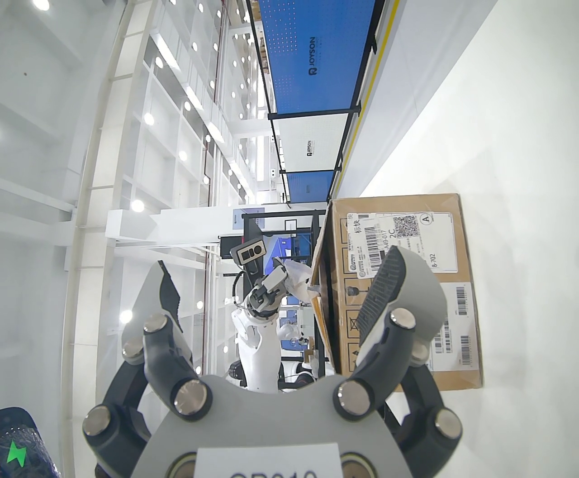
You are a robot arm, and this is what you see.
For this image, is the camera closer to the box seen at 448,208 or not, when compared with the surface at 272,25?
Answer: Yes
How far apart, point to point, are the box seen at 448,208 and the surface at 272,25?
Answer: My estimate is 2.43 m.
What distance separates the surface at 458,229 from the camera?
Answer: 0.26 m or so.
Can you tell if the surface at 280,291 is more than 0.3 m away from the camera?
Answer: Yes
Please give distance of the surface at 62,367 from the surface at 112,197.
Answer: ~2.24 m
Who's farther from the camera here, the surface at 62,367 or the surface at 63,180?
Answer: The surface at 63,180, I'd say.
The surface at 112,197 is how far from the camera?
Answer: 3.01 m, roughly.
